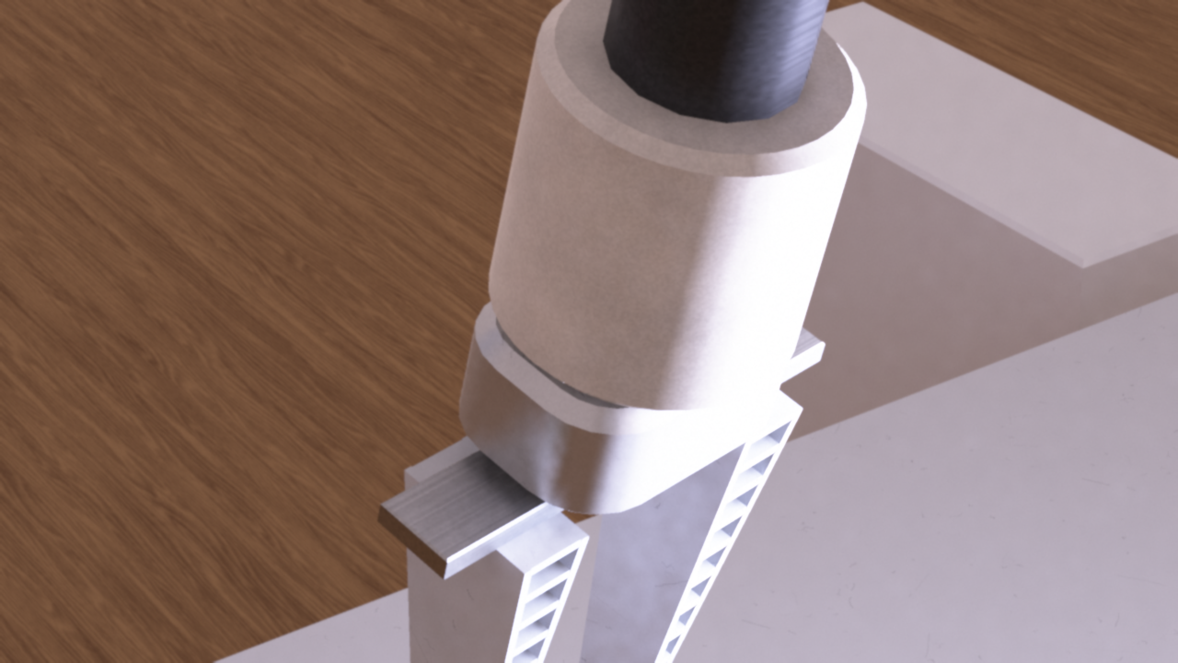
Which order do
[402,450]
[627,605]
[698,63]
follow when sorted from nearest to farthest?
[698,63], [627,605], [402,450]

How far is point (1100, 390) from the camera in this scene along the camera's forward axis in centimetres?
150.7

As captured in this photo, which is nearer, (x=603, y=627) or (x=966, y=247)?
(x=603, y=627)

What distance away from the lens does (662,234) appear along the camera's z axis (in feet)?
1.758

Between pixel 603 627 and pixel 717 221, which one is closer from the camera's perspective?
pixel 717 221

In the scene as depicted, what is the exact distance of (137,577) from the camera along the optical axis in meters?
2.590

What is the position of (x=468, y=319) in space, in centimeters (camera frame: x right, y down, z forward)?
(-12.7, -1.3, 299.9)

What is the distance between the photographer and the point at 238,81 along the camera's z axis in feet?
11.643

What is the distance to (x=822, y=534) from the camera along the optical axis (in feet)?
4.572

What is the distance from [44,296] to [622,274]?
8.503 ft

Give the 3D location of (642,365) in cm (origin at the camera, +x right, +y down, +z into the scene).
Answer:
(1.1, 0.7, 55.7)

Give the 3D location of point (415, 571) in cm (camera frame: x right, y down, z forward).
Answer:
(-3.8, 5.2, 61.4)

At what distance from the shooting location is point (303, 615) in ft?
8.303

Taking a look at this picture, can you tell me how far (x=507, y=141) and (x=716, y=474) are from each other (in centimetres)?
275.9

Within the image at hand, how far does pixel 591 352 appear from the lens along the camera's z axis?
1.831 ft

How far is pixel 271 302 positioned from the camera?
304.2cm

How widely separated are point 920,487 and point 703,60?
0.924 m

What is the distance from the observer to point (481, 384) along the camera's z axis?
1.908 feet

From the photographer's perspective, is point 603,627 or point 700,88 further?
point 603,627

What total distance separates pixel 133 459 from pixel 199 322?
0.274 meters

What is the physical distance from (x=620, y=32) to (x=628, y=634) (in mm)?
193

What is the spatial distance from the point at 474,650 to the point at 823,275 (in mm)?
1559

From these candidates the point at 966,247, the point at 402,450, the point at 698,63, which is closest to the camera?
the point at 698,63
